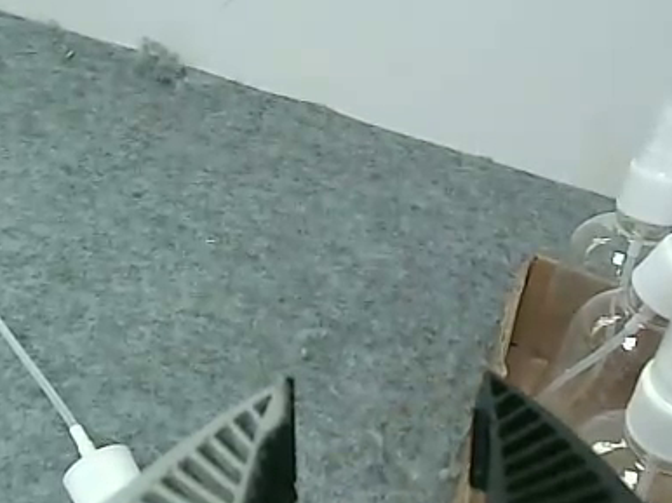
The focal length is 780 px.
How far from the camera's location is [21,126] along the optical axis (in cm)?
41.5

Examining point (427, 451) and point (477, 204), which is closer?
point (427, 451)

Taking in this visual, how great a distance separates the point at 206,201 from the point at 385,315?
0.109 meters

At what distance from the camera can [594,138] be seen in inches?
17.90

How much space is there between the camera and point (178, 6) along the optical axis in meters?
0.467

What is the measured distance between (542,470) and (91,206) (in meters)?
0.316

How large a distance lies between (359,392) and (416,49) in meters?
0.216

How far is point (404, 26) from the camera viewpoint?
0.442 m

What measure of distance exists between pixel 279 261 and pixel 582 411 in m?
0.166

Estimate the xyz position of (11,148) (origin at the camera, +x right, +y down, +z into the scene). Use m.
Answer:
(-0.159, -0.050, 0.399)

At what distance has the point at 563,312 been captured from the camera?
0.335 metres

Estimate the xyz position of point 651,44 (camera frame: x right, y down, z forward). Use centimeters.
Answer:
(16.9, -11.1, 41.5)

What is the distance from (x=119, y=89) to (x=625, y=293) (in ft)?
1.047

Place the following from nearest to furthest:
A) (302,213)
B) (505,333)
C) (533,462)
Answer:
1. (533,462)
2. (505,333)
3. (302,213)

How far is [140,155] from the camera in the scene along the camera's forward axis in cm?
41.5

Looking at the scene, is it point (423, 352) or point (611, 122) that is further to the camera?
point (611, 122)

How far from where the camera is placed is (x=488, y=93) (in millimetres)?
453

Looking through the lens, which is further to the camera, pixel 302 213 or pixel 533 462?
pixel 302 213

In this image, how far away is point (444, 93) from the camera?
0.460 metres

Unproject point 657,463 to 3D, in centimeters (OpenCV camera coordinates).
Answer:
(8.1, 5.3, 19.3)

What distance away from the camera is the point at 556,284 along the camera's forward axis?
0.329 meters

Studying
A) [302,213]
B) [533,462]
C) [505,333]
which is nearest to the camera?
[533,462]
